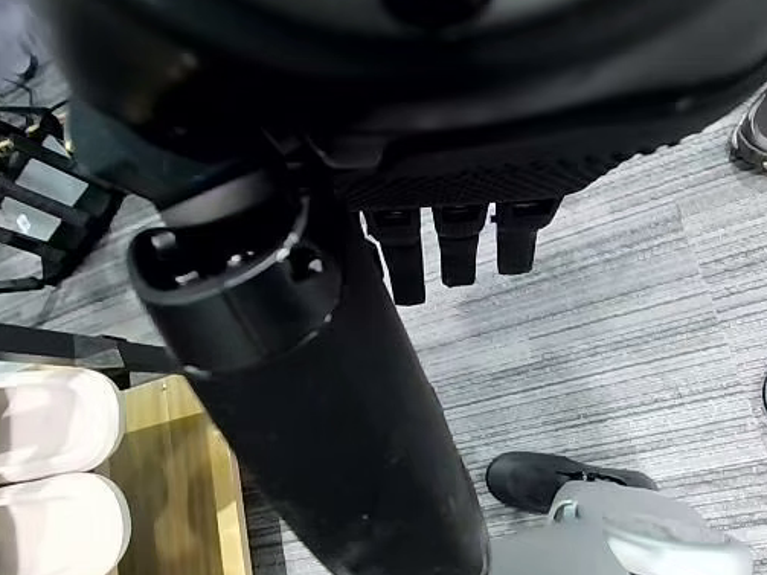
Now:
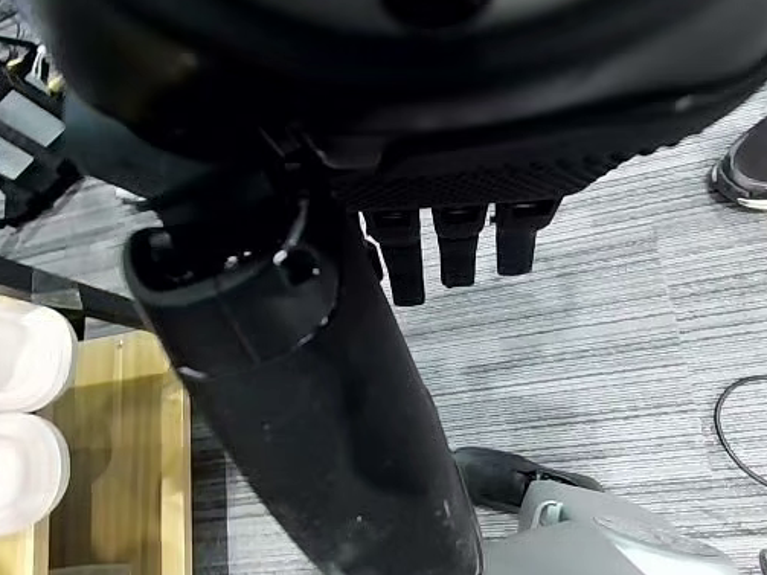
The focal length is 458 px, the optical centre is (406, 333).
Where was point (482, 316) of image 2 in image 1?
[508, 318]
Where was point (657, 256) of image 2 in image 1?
[684, 235]
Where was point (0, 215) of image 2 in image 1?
[39, 276]
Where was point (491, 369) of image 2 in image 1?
[524, 371]
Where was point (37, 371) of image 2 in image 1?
[89, 431]
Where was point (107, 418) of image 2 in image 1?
[160, 460]
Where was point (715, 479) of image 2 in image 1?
out of view
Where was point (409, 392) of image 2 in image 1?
on the gripper
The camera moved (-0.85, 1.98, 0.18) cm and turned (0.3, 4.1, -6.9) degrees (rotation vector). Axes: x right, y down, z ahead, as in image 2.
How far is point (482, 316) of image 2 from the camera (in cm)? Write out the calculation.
Match in image 1: (508, 318)
Lens distortion: small
Without the rotation = (508, 318) rotated by (-0.3, -4.1, 6.9) degrees = (475, 331)
Shift in y = 331 - 316 = 15 px
Pixels from centre = 331 - 333 = -2 px
Depth = (focal length * move down - pixels from centre * move ahead) / shift = (458 * 1.98 - (-2) * 0.18) / 15 = (906.84 - (-0.36)) / 15 = 907.2 / 15 = 60.5 cm
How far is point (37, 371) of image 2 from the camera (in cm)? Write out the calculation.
Match in image 1: (89, 431)
Lens distortion: small
Without the rotation = (89, 431) rotated by (-0.3, -4.1, 6.9) degrees = (27, 396)
Shift in y = 396 - 371 = 25 px
Pixels from centre = 396 - 333 = 63 px
Depth = (focal length * move down - pixels from centre * move ahead) / shift = (458 * 1.98 - 63 * 0.18) / 25 = (906.84 - 11.34) / 25 = 895.5 / 25 = 35.8 cm
